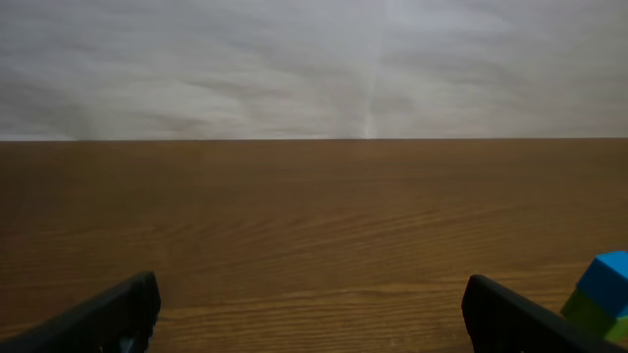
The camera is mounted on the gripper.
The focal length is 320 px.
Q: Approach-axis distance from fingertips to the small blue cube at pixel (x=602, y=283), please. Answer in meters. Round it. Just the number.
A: 0.10
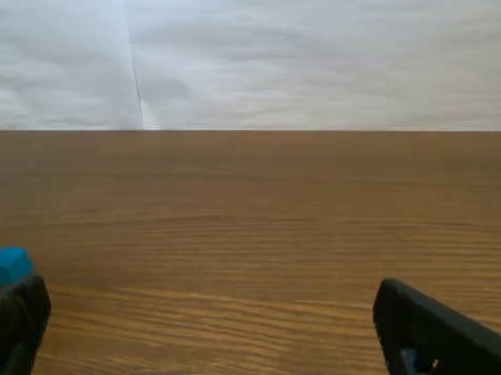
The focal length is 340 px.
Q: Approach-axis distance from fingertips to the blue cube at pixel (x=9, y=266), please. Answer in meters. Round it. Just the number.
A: 0.18
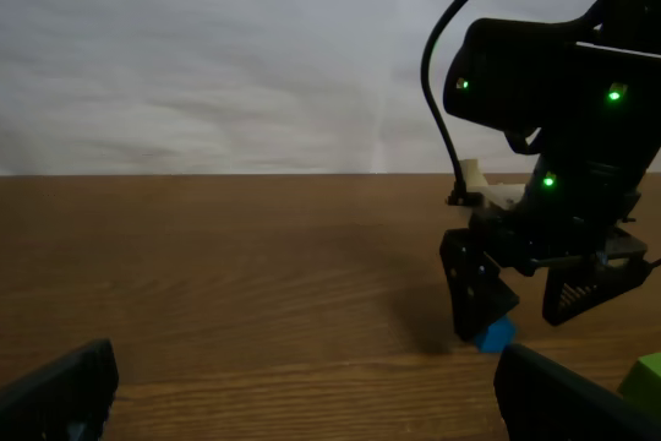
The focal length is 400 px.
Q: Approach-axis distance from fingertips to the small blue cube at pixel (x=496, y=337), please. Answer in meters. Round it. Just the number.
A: 0.20
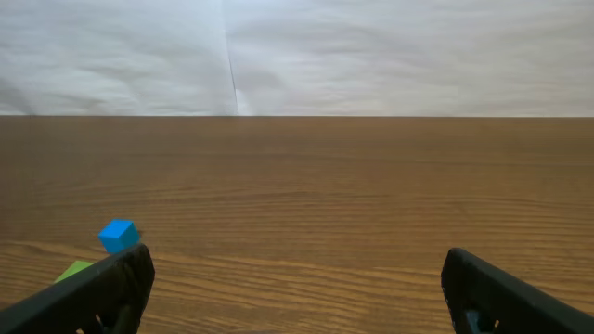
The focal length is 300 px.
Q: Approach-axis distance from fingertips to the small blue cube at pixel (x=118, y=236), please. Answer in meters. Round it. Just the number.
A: 0.18
